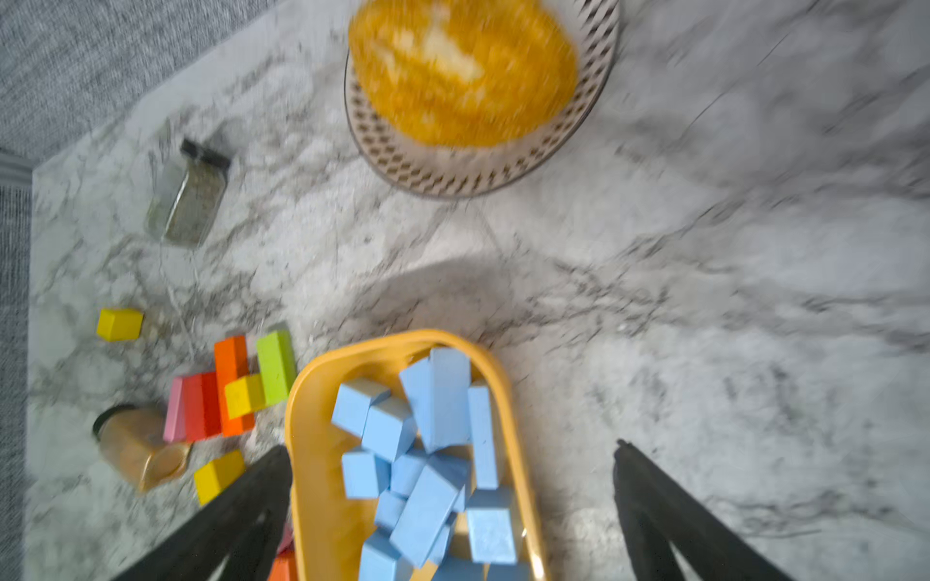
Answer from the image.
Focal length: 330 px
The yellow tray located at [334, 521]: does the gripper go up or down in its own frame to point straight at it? down
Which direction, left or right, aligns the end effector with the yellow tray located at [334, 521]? left
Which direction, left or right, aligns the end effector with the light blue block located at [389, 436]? left
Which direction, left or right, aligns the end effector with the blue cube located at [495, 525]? right
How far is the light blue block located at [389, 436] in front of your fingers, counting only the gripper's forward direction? 10.7 centimeters
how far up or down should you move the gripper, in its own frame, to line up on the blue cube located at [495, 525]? down by 13.4 centimeters
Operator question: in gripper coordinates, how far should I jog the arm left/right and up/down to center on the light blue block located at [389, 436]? left by 5.0 centimeters / down by 11.8 centimeters
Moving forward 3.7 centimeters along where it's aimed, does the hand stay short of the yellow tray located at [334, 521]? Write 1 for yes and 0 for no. 1
